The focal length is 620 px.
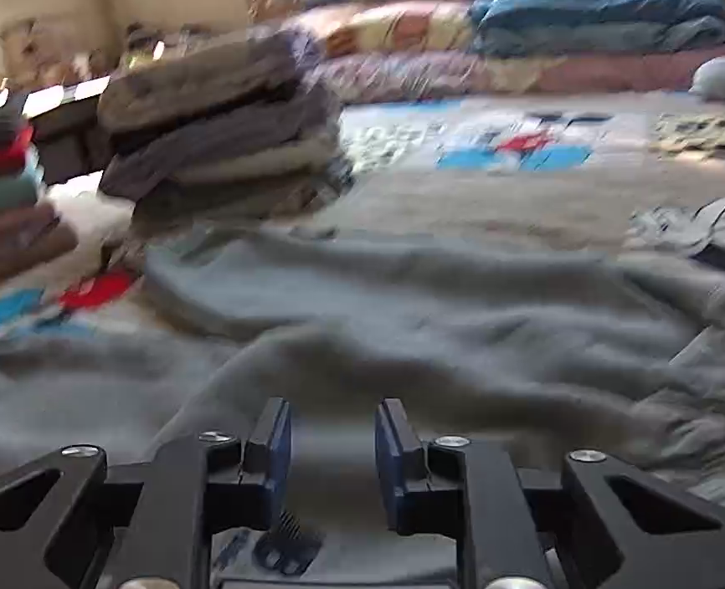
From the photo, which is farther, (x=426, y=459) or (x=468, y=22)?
(x=468, y=22)

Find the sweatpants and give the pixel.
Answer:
(466, 330)

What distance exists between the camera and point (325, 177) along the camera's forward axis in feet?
1.626

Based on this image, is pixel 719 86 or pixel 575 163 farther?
pixel 719 86

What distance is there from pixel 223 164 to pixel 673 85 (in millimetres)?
649

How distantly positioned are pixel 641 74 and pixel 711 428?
77.9 cm

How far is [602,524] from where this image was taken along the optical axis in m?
0.069

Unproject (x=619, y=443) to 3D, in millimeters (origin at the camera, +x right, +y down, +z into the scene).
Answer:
(89, 52, 200)

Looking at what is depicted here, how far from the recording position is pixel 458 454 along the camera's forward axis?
0.094 m

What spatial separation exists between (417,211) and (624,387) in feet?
0.789

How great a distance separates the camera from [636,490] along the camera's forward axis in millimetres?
78

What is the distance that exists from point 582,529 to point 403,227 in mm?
347

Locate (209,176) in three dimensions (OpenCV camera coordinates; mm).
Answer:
(-121, -93, 481)

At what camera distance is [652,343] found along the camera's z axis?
0.793 ft

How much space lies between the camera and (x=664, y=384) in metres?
0.216

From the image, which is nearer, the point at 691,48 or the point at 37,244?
the point at 37,244

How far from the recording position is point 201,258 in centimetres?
39.5

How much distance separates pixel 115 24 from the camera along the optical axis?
207.7 centimetres
